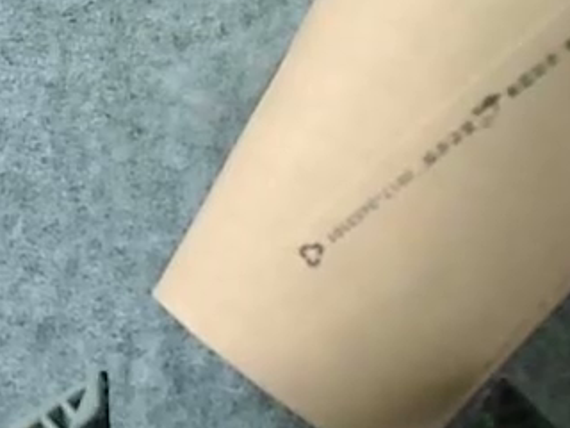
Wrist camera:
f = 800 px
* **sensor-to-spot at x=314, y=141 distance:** 12 cm
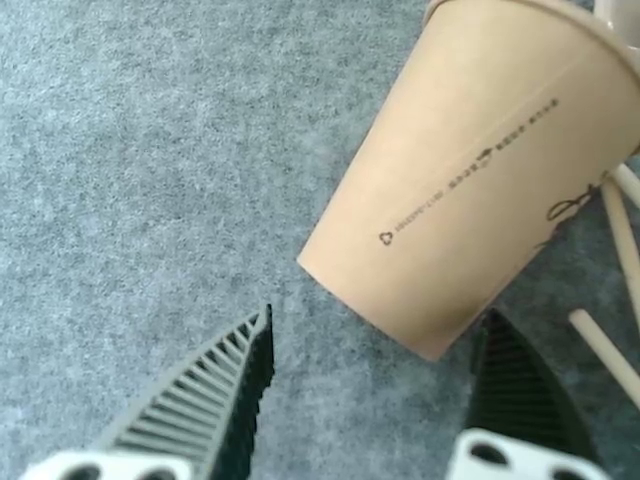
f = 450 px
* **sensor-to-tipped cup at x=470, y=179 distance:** 11 cm
